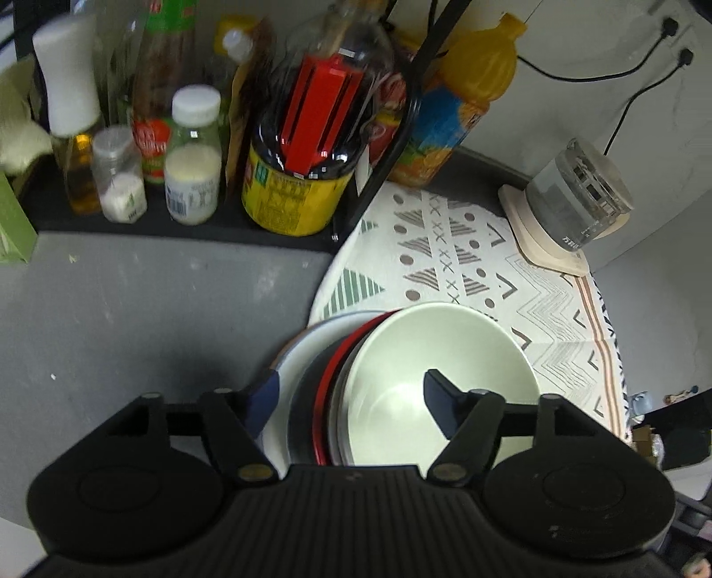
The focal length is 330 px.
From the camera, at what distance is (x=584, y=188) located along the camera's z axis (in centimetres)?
38.7

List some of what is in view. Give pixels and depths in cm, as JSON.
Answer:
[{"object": "grey counter", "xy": [134, 320], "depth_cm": 25.0}, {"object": "pale green bowl", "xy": [452, 342], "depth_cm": 21.9}, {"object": "wide pale plate", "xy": [289, 378], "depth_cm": 23.7}]

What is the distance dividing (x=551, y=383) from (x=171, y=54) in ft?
1.874

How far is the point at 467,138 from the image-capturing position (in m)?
0.481

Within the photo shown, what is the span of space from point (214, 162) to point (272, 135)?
65mm

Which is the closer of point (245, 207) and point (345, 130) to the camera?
point (345, 130)

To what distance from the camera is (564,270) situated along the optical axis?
0.512 m

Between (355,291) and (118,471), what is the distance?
300mm

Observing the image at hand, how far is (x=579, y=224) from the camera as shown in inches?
16.67

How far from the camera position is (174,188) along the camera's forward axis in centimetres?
25.6

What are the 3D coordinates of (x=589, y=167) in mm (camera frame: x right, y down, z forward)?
(348, -190, 367)

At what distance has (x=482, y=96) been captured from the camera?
30.9 centimetres

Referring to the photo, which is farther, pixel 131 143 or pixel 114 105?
pixel 114 105

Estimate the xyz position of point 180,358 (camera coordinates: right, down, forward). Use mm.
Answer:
(-147, 53, 255)

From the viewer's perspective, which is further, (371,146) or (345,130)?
(371,146)

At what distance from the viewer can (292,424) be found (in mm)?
223

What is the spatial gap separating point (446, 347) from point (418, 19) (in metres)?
0.371

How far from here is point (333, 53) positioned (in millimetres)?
172
